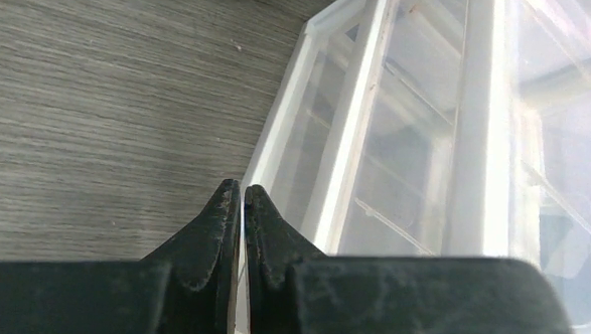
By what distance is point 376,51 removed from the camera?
19.7 cm

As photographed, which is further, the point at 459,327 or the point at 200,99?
the point at 200,99

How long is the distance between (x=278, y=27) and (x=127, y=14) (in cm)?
10.8

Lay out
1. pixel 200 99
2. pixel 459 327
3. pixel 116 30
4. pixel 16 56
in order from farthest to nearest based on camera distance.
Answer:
1. pixel 200 99
2. pixel 116 30
3. pixel 16 56
4. pixel 459 327

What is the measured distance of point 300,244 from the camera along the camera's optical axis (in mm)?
94

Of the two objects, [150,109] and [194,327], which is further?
[150,109]

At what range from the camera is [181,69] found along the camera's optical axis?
0.234 meters

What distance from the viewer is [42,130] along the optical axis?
17.9 centimetres

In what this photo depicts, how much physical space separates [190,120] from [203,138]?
0.040 ft

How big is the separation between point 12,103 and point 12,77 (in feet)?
0.039

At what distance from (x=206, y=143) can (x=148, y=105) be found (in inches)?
1.48

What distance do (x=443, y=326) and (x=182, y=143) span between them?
0.671ft

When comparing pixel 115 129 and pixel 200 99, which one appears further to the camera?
pixel 200 99

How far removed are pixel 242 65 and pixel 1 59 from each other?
0.432 ft

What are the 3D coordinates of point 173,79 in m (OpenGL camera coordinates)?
(-0.066, 0.047, -0.229)

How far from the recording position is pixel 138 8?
224mm

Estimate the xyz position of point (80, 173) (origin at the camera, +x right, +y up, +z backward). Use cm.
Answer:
(-9.7, -0.3, -18.6)

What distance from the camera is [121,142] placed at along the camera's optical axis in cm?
20.2

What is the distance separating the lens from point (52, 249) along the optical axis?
0.172m

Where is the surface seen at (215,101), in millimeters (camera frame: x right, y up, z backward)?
(-46, 38, -244)

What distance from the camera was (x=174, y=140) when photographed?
221 millimetres

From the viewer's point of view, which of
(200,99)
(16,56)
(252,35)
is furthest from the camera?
(252,35)

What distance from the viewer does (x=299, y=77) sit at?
10.66 inches
